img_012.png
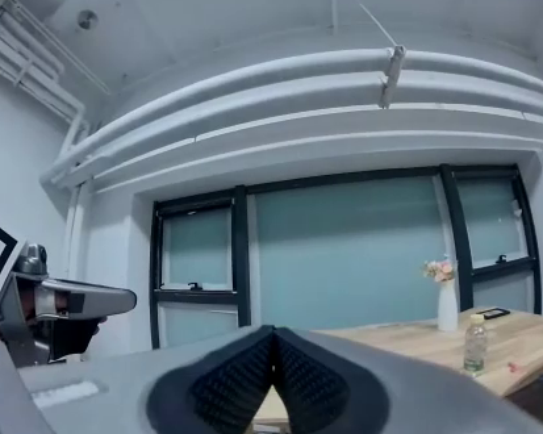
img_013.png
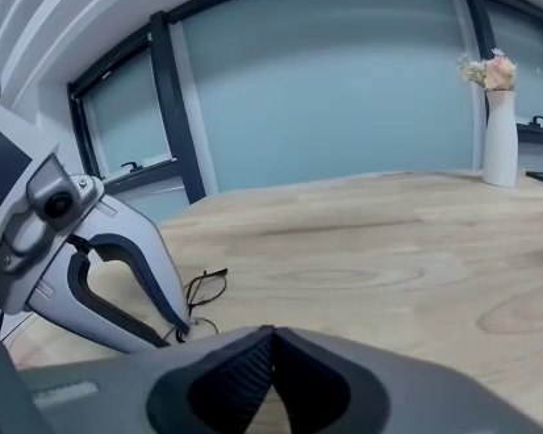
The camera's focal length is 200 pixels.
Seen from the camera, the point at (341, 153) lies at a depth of 0.77m.
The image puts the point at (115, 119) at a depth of 0.89m.
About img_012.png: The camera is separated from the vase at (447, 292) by 0.72m.
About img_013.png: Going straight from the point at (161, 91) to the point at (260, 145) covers 0.53m.
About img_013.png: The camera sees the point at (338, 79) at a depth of 0.69m.
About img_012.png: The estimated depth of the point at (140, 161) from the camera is 1.48m.
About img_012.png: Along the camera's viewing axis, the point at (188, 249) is 1.69m out.
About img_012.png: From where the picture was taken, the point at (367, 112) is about 1.17m away.
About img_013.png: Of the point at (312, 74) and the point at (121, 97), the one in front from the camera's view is the point at (312, 74).
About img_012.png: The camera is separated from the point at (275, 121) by 1.26m.
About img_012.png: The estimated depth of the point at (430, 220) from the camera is 1.36m.
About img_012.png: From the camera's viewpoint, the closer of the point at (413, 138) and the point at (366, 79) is the point at (366, 79).
